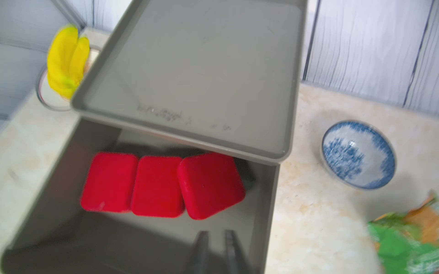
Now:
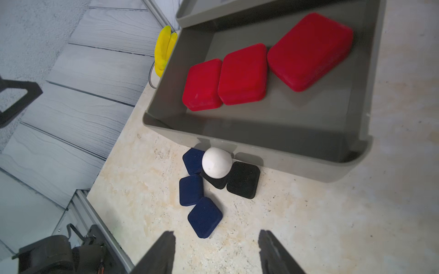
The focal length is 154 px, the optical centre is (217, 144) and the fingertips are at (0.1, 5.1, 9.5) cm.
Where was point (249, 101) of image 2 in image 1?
[164, 216]
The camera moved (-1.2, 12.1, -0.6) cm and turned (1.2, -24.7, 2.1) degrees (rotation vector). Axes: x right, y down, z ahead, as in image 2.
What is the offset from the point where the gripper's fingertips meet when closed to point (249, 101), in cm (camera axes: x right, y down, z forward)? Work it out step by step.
Match in image 1: (164, 216)
Lens distortion: small
Without the rotation = (164, 216) rotated by (-1.2, 24.7, -2.1) degrees = (235, 217)
Shift in y = 217 - 101 = 116 px
Pixels from centre = 217 - 144 = 73 px
Depth = (focal length × move down - pixels from centre × move ahead) / shift = (154 × 12.1 - 73 × (-0.6)) / 116 = (1863.4 - (-43.8)) / 116 = 1907.2 / 116 = 16.4 cm
Right of the camera ≈ 3.5 cm
Down from the camera ≈ -4.4 cm
From the fingertips = (right, down, depth) - fingertips = (3.5, -4.4, 16.4) - (0.1, 5.1, 9.5) = (3.4, -9.5, 6.9) cm
If I closed now, would that point be between the fingertips? no
